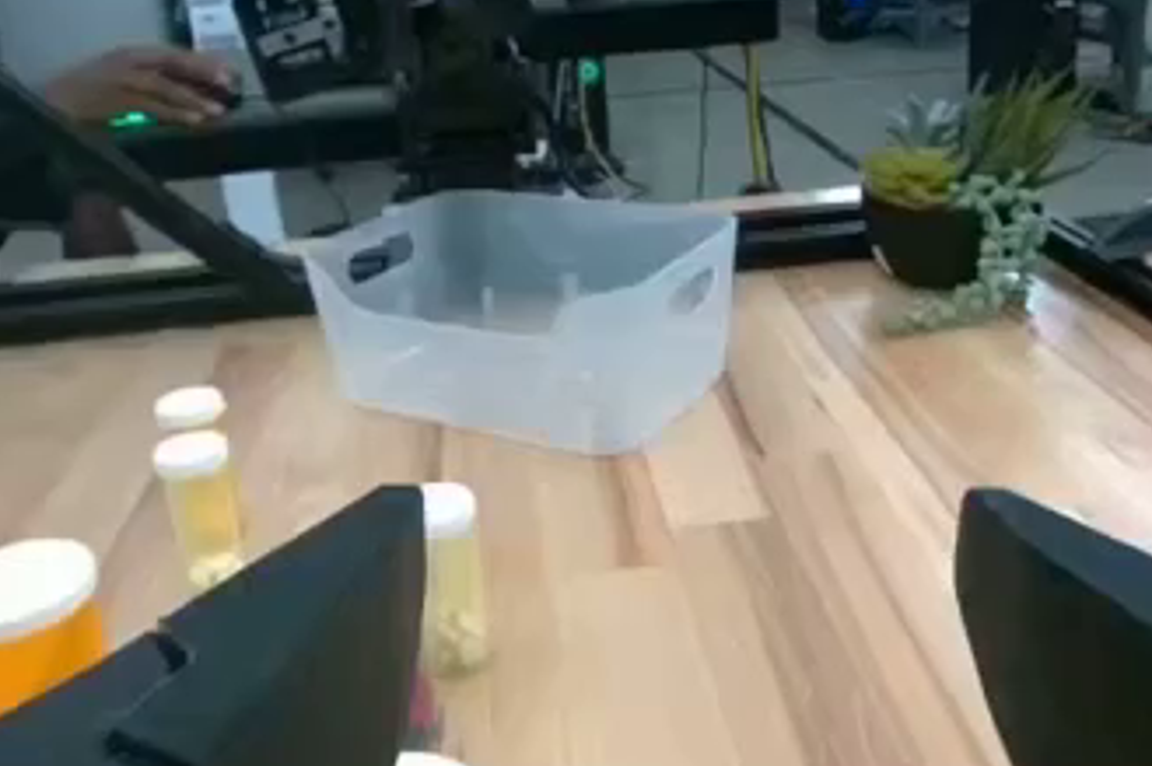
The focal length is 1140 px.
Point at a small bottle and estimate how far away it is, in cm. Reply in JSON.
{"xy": [453, 641], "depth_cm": 38.7}
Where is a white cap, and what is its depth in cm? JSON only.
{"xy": [26, 585], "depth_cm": 34.2}
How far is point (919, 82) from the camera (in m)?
4.68
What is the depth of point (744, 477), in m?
0.50
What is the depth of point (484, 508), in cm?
49.2
